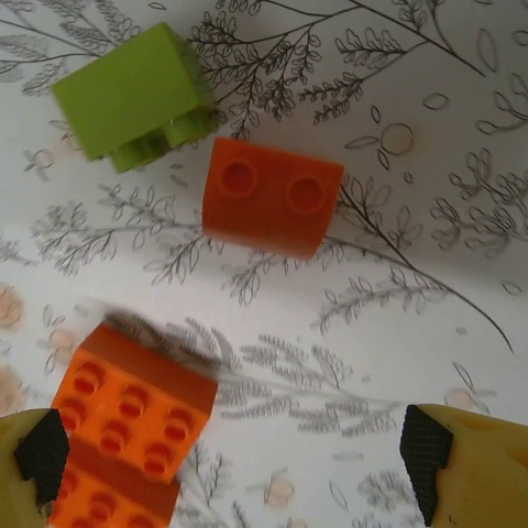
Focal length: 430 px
(1) To shift a zoomed-in viewing window from the green lego seen at (130, 97) over to the orange lego seen at (273, 196), would the window move left or right? Format: JSON
Solution: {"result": "right"}
(2) After a pan to centre the green lego seen at (130, 97) that stops halfway, on which side of centre does the green lego seen at (130, 97) remain, left or right? Format: JSON
Solution: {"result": "left"}
